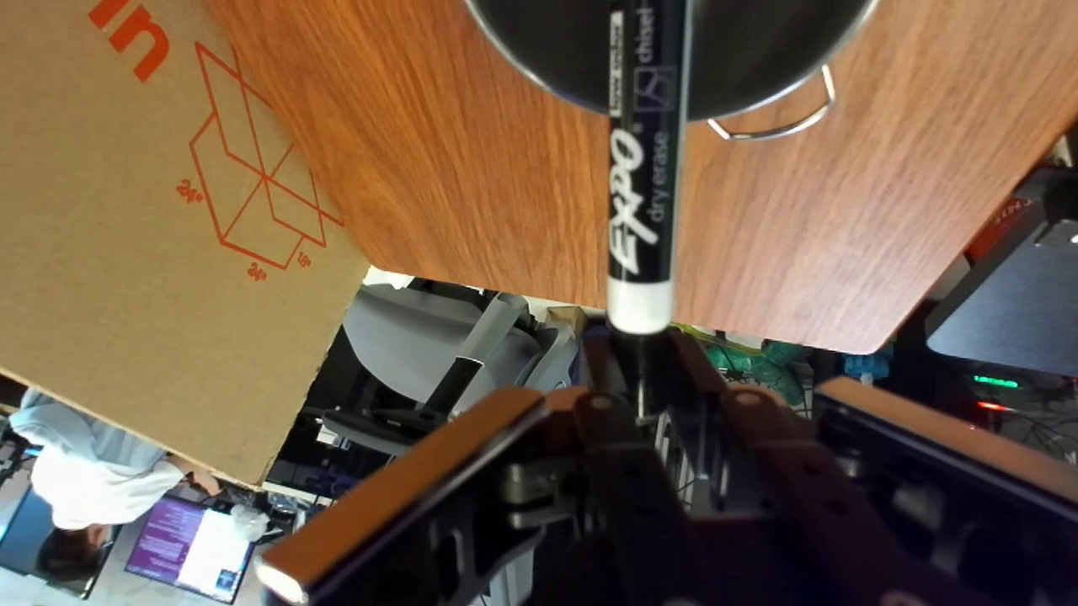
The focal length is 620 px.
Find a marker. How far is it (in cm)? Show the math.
Position in the image: (637, 169)
Endpoints: (610, 167), (679, 167)
Size in pixels = 679 - 610 = 69 px
True size ≈ 1.5 cm
Depth = focal length × true size / size in pixels = 620 × 1.5 / 69 = 13.5 cm
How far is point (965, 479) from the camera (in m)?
0.101
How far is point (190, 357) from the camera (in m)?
0.318
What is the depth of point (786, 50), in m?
0.141
